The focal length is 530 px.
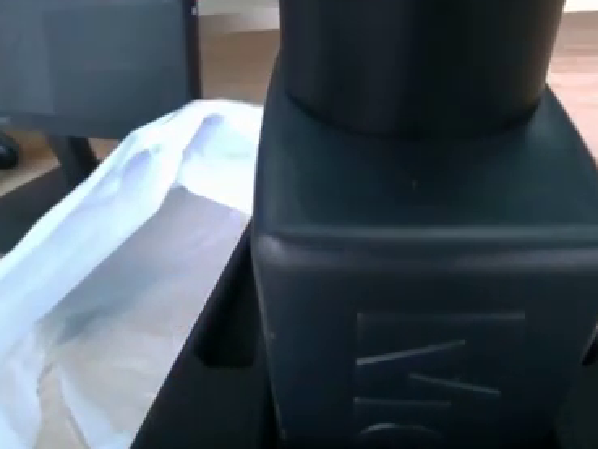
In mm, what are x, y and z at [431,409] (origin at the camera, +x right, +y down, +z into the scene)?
(17, 23, 65)

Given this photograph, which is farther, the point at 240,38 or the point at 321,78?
the point at 240,38

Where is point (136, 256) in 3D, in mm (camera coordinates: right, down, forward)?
(-101, 21, 341)

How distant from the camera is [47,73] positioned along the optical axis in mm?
455

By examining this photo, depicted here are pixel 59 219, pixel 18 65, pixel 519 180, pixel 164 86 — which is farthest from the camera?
pixel 18 65

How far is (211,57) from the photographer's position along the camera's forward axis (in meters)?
0.61

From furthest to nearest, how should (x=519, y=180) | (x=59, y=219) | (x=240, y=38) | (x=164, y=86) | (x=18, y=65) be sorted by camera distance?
(x=240, y=38), (x=18, y=65), (x=164, y=86), (x=59, y=219), (x=519, y=180)

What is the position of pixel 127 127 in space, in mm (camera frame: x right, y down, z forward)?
(-128, -73, 410)

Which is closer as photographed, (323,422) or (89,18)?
(323,422)

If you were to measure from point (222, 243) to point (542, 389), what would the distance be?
1.035 feet

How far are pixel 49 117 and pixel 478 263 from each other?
0.49m

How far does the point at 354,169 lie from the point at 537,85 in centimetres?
2.5

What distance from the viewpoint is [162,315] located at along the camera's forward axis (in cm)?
35.6

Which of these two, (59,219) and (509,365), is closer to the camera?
(509,365)

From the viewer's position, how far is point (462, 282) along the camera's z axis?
51 mm

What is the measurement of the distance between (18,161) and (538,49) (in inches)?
31.23

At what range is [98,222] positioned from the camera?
0.981 feet

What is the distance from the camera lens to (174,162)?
302 millimetres

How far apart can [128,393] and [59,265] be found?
84 millimetres

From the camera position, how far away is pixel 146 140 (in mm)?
296

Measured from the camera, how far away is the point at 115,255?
0.33 m

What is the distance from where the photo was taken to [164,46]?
361 mm
